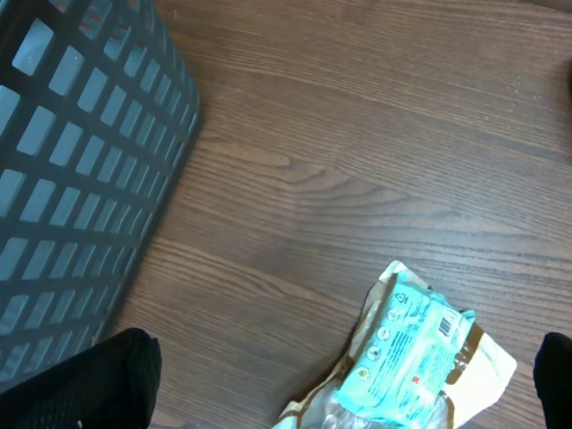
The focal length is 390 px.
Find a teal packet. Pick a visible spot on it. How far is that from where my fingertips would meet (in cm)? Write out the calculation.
Where the fingertips would meet: pixel (336, 352), depth ≈ 9.5 cm
Teal packet: pixel (395, 380), depth ≈ 33.1 cm
Forward = object depth - fingertip depth = 33.1 - 9.5 = 23.6 cm
Right of the fingertips ≈ 4.8 cm
Down from the fingertips ≈ 10.8 cm
Total distance = sqrt(forward^2 + right^2 + down^2) = sqrt(23.6^2 + 4.8^2 + 10.8^2) = 26.4 cm
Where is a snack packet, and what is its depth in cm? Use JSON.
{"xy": [424, 370], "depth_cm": 33.2}
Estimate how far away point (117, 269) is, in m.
0.340
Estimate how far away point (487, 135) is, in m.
0.411
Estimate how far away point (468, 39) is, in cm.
42.8
